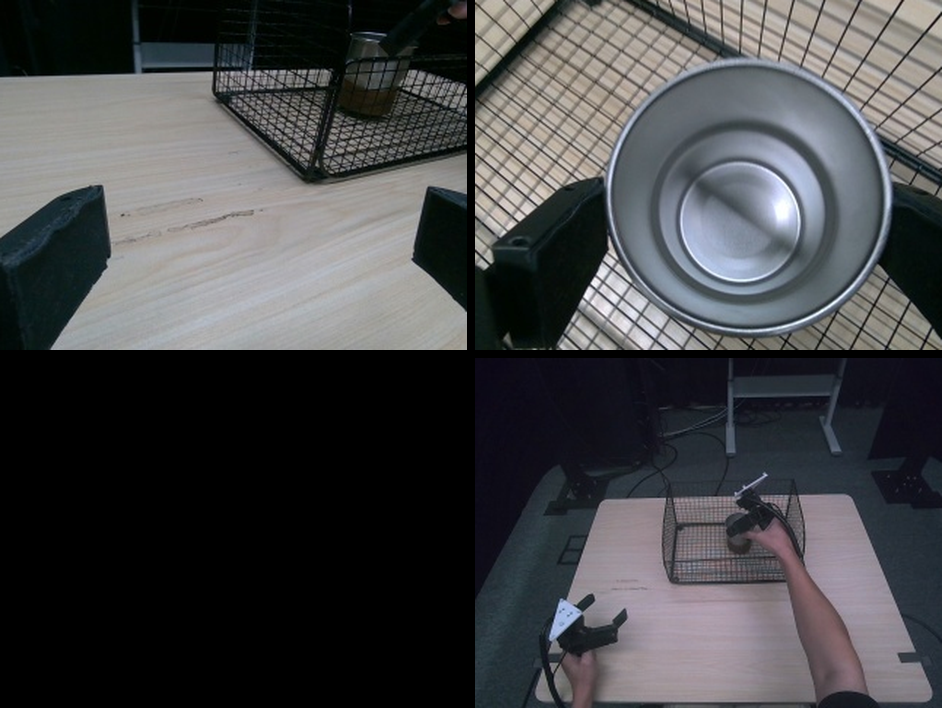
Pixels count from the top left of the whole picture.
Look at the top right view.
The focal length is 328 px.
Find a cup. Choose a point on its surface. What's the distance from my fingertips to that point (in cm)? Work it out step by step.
Where the fingertips would meet: at (731, 188), depth: about 11.2 cm
Cup: at (741, 215), depth: about 10.6 cm
Forward = object depth - fingertip depth = 10.6 - 11.2 = -0.6 cm
Right of the fingertips: about 0.3 cm
Down from the fingertips: about 0.8 cm
Total distance = sqrt(forward^2 + right^2 + down^2) = sqrt((-0.6)^2 + 0.3^2 + 0.8^2) = 1.0 cm
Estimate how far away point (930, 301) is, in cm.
6.6
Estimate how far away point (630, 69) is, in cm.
20.4
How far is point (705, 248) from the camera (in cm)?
10.4
